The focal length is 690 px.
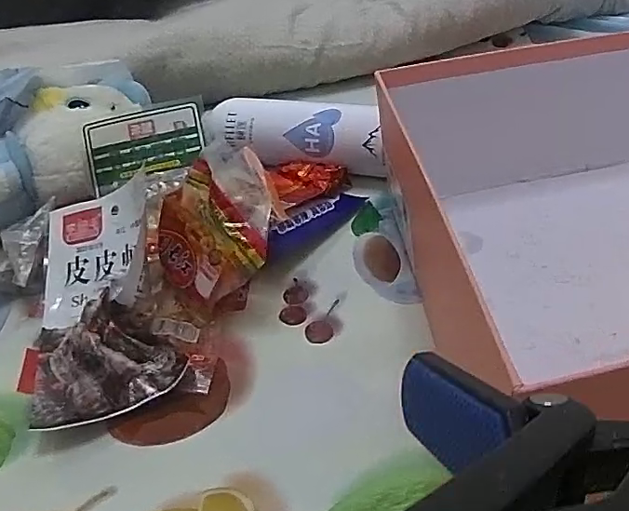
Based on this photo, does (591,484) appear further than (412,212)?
No

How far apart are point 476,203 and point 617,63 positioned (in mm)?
159

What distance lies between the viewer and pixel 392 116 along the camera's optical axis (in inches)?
17.20

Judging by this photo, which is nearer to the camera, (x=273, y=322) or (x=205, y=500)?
(x=205, y=500)

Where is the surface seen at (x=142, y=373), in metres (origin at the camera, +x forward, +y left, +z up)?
(0.415, 0.104, -0.074)

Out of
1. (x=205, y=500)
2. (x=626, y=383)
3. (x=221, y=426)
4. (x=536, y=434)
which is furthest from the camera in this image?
(x=221, y=426)

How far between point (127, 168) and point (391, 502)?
35.3 centimetres

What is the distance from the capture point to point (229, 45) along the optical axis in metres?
0.687

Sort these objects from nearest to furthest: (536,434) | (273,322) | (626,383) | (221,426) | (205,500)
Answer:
(536,434) → (626,383) → (205,500) → (221,426) → (273,322)

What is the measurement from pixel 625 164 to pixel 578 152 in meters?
0.051

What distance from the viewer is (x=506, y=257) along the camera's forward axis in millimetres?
481

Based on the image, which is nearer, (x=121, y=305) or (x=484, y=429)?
(x=484, y=429)

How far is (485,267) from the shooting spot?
47.5cm

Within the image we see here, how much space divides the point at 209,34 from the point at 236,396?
1.389ft

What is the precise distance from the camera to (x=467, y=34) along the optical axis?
27.72 inches

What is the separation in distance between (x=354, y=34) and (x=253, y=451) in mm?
462

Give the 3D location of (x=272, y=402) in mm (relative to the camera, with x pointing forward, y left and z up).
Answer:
(412, 24, -89)

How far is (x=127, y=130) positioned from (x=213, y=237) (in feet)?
0.557

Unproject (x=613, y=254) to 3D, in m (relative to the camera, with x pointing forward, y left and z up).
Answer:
(0.465, -0.217, -0.003)

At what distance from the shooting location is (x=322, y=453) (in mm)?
377

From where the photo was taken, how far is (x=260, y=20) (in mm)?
710

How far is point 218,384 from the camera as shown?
1.404ft

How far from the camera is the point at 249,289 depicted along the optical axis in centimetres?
49.3
